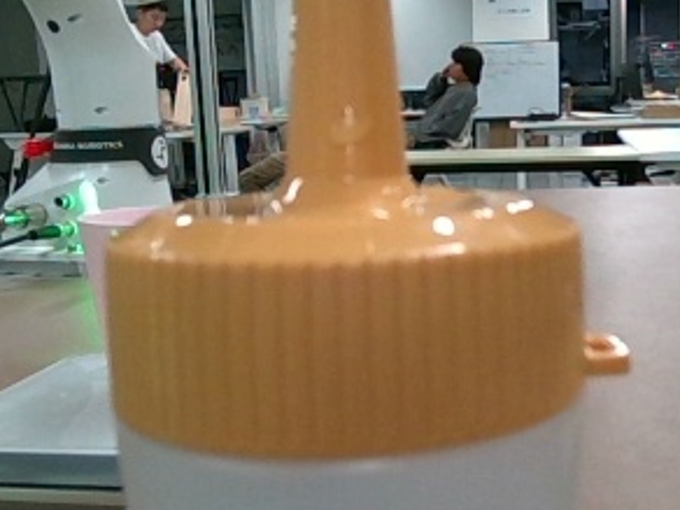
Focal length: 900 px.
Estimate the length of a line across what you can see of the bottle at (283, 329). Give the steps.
Actual span ~ 5.2 cm
Edge pixels: (105, 329), (583, 329)
Span in the image = 583 - 105 = 478 px
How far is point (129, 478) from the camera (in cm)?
9.9
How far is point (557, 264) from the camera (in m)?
0.095
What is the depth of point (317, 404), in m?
0.086
